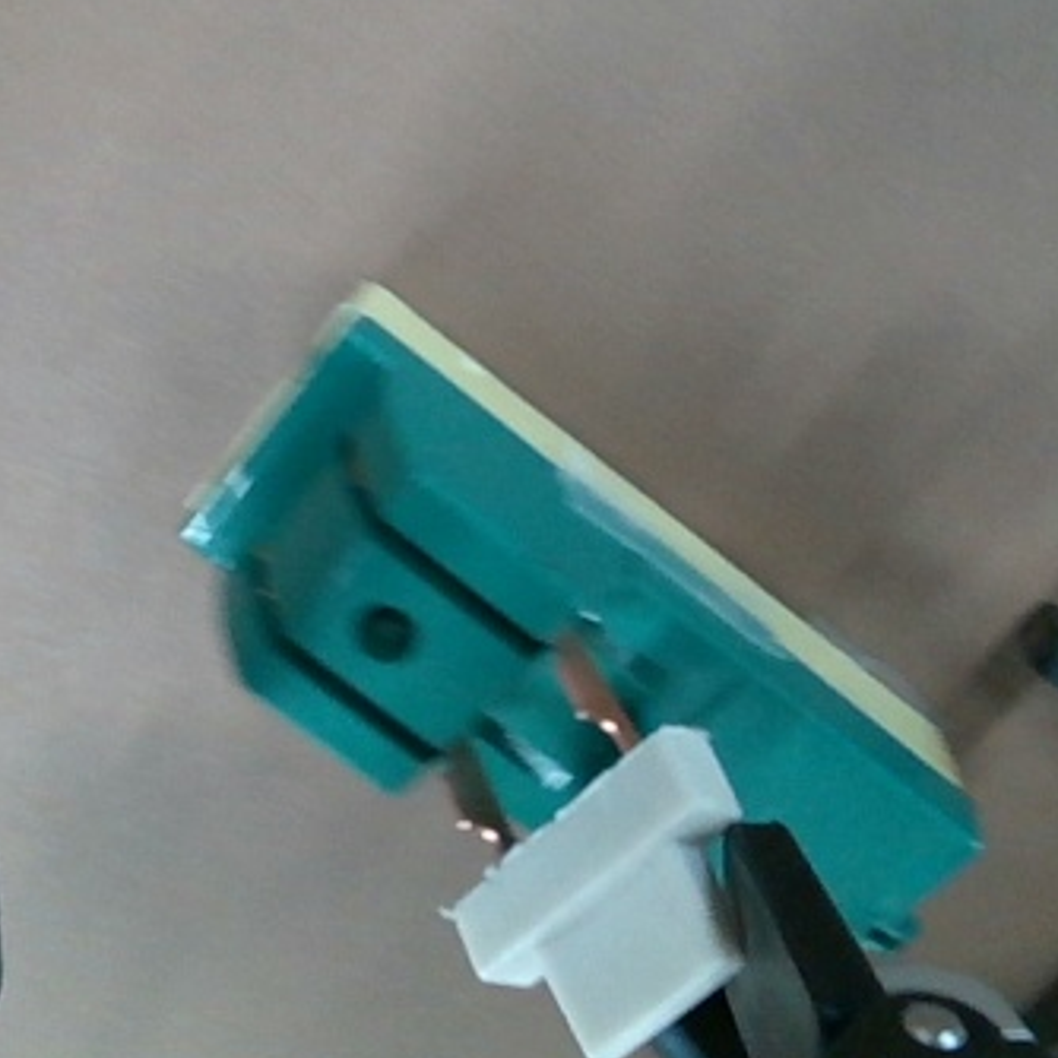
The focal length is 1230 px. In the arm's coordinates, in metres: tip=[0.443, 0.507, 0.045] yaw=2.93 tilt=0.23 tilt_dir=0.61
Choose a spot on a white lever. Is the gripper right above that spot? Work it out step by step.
White lever: pixel (606, 901)
Where the gripper would land: (417, 664)
Offset right in the image ≈ 0.033 m
Offset up in the image ≈ 0.002 m
Image right, in the arm's axes = (cos(yaw), sin(yaw)) = (cos(2.93), sin(2.93)) = (-0.978, 0.210)
Image up, in the arm's axes = (-sin(yaw), cos(yaw)) = (-0.210, -0.978)
Move = offset right · image right + offset up · image up = 0.033 · (-0.978, 0.210) + 0.002 · (-0.210, -0.978) = (-0.033, 0.005) m
Goal = tip + move = (0.443, 0.507) + (-0.033, 0.005) = (0.410, 0.512) m
Length of the move = √((-0.033)² + 0.005²) = 0.033 m
Lined up (within 0.02 m)? 0.033 ≥ 0.02, so no
